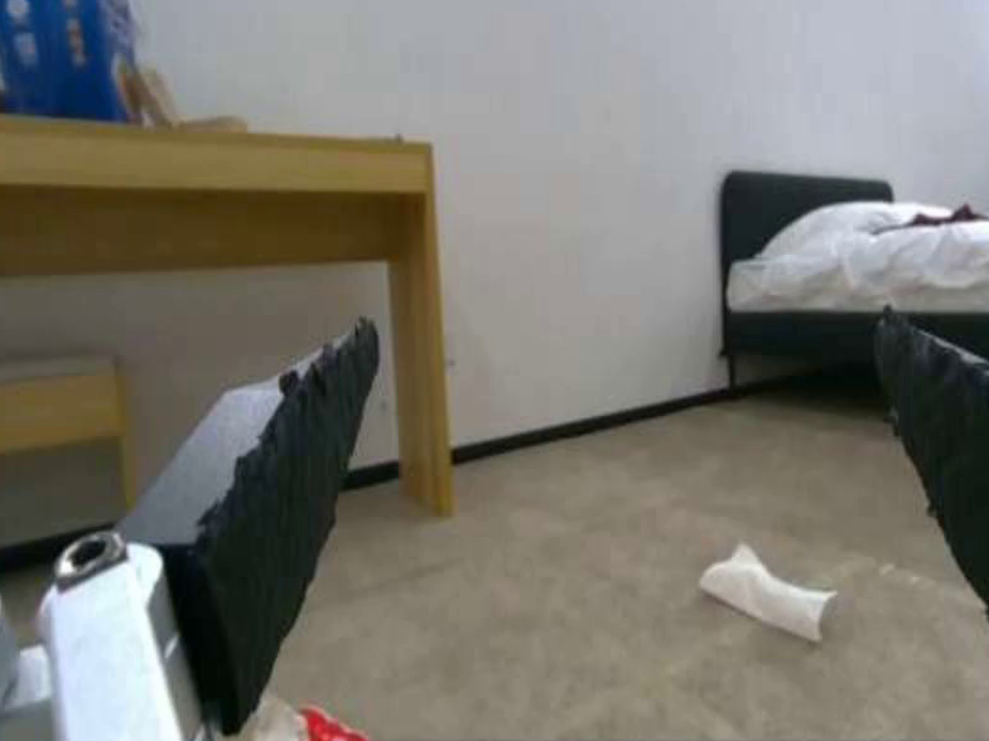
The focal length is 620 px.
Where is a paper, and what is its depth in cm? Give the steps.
Position in the image: (742, 582)
Endpoints: (715, 563), (821, 619)
Apparent size = √((821 - 715)² + (619 - 563)²) = 120 px
True size ≈ 22.1 cm
Depth = focal length × true size / apparent size = 620 × 22.1 / 120 = 114.2 cm
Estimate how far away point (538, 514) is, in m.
1.683
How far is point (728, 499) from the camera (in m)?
1.683
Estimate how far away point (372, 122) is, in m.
2.031
